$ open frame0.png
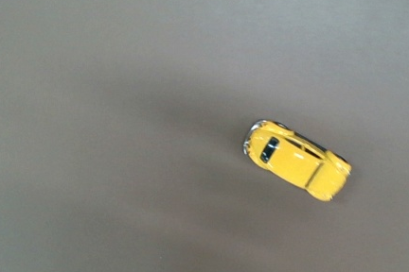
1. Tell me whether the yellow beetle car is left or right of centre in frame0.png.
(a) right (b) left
a
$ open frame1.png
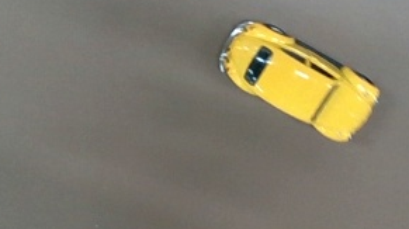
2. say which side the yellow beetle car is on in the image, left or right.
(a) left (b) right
b
